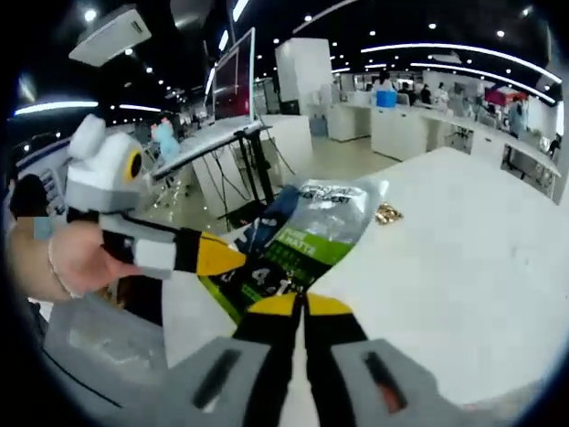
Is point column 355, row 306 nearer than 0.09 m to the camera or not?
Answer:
No
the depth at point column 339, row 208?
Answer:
About 0.15 m
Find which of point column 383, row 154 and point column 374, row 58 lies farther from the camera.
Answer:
Point column 374, row 58
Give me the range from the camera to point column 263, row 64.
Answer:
About 4.06 m
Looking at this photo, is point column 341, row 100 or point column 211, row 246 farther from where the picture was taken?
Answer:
Point column 341, row 100
